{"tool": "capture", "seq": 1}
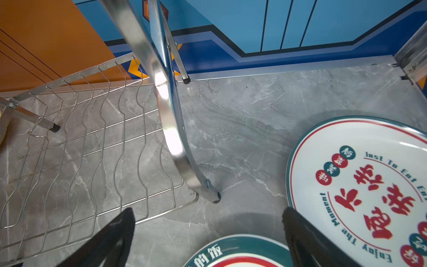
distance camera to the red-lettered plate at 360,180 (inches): 7
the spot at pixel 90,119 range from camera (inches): 13
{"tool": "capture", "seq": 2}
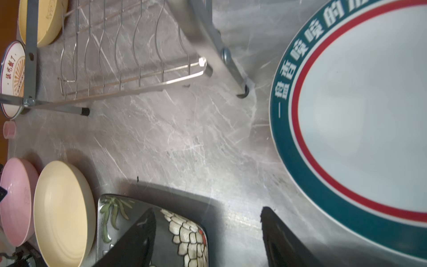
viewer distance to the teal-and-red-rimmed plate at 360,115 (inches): 5
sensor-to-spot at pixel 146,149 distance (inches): 9
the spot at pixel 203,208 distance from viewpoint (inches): 8
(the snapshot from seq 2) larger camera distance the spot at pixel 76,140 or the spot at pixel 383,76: spot at pixel 76,140
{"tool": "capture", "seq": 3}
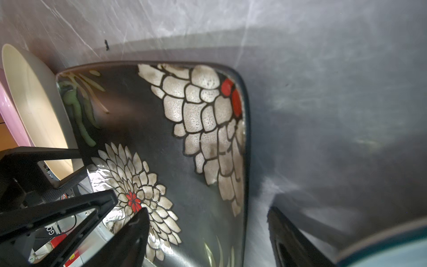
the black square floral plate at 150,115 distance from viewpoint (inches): 4
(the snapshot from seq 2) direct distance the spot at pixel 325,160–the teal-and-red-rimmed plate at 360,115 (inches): 2
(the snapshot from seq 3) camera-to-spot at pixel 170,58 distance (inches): 4
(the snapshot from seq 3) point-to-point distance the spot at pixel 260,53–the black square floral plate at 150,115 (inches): 3
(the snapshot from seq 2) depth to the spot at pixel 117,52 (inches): 11
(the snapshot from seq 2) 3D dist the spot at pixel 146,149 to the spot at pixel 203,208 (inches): 5
